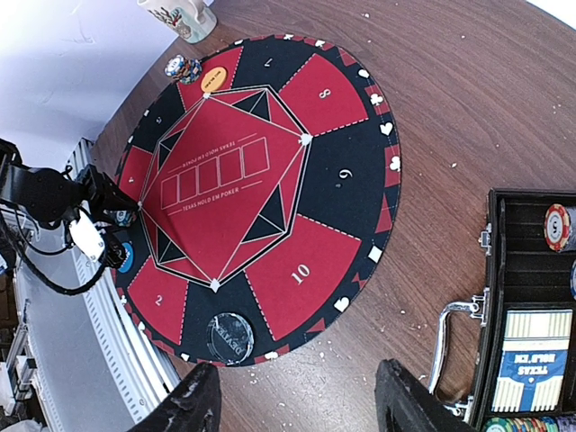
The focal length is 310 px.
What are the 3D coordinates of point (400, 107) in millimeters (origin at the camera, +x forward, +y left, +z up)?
(311, -119, 117)

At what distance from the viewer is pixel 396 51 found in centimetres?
32.8

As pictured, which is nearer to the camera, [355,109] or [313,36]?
[355,109]

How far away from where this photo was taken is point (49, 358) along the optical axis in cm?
50.4

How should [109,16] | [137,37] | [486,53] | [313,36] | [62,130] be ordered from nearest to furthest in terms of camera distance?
1. [486,53]
2. [313,36]
3. [109,16]
4. [137,37]
5. [62,130]

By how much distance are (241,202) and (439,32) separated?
0.330m

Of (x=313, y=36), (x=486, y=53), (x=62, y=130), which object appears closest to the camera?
(x=486, y=53)

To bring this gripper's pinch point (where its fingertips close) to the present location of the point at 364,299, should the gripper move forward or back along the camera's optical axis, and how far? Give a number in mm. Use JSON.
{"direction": "forward", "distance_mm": 188}

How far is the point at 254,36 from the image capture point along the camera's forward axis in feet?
1.441

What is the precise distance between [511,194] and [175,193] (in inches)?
16.05

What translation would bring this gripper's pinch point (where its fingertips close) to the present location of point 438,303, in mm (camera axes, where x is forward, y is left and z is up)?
(159, -132, -28)

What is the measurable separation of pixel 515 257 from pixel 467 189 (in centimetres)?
8.0

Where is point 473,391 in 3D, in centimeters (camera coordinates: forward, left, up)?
(19.7, -15.3, -15.0)

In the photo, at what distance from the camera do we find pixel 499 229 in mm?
216

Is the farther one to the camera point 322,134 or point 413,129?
point 322,134

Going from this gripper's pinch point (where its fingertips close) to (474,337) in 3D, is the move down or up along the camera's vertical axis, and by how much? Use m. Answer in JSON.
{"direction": "down", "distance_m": 0.057}

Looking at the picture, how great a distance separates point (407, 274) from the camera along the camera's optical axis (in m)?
0.270

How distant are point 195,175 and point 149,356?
26.8 centimetres

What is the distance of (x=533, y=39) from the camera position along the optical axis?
25.4 cm

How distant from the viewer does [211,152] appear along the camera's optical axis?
406 millimetres

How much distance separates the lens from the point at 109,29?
0.483 meters

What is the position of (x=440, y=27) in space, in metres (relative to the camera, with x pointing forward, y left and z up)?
(0.310, -0.189, 0.237)

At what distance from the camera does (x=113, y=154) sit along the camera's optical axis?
0.531m

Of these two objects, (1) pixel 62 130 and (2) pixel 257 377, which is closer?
(2) pixel 257 377

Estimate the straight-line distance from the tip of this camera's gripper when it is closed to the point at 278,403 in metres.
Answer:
0.247

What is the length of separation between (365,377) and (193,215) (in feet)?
0.938

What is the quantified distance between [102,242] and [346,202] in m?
0.298
